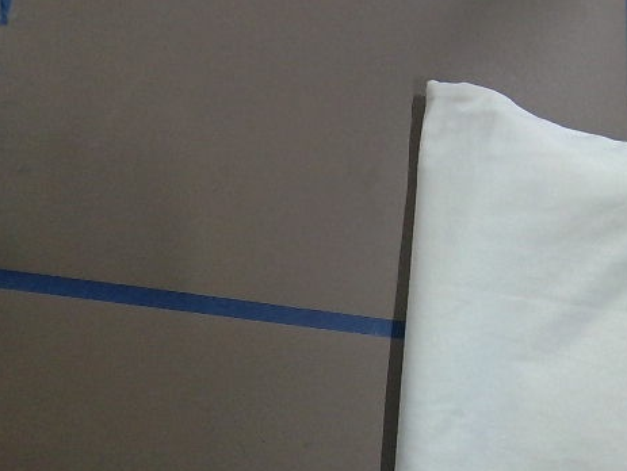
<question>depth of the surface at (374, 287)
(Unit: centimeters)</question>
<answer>About 35 centimeters</answer>
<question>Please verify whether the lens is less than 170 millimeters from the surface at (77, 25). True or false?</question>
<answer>False</answer>
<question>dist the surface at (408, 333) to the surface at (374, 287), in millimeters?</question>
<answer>About 32 millimeters</answer>
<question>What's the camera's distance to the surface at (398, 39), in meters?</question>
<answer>About 0.40 meters</answer>
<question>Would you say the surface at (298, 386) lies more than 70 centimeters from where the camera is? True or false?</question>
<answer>False</answer>
